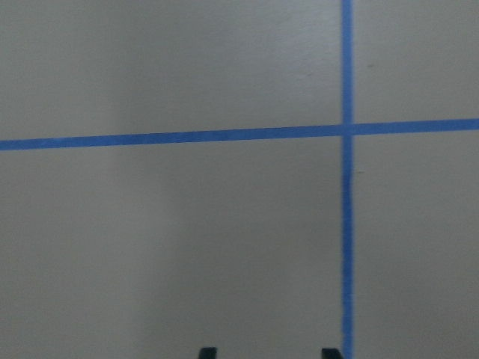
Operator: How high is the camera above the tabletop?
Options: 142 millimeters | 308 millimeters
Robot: 308 millimeters
